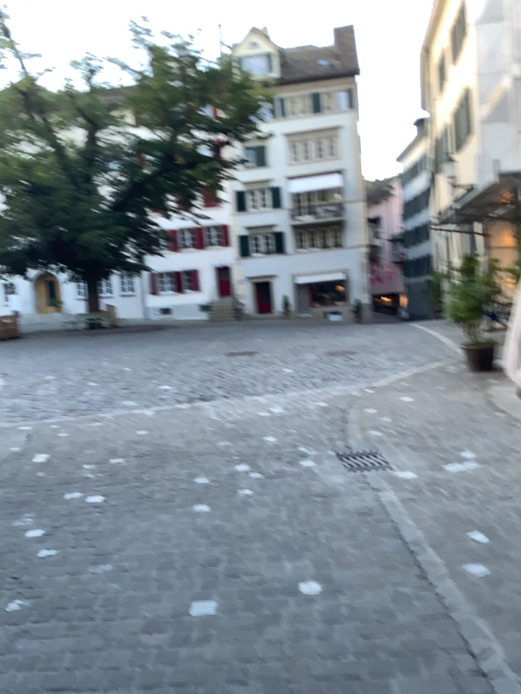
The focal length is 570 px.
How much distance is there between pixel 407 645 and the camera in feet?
6.96

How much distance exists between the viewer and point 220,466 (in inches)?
177

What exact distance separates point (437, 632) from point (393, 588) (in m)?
0.36

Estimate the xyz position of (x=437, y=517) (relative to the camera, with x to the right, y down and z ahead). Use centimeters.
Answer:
(102, 103, 329)

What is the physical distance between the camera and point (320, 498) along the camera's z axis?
3711mm

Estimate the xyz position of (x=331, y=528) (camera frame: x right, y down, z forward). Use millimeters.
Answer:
(405, 1068, 3234)

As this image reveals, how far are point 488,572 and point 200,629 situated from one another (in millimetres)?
1336

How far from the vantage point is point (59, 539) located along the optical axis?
327 cm

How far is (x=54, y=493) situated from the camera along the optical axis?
4078 millimetres

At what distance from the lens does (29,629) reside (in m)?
2.36

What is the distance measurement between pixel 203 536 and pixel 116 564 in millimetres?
502

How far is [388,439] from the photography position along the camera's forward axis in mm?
4855

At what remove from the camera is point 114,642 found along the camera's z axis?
7.35 feet

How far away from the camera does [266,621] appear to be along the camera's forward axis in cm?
233

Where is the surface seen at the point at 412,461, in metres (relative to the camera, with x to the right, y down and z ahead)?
(1.14, 0.91, 4.28)
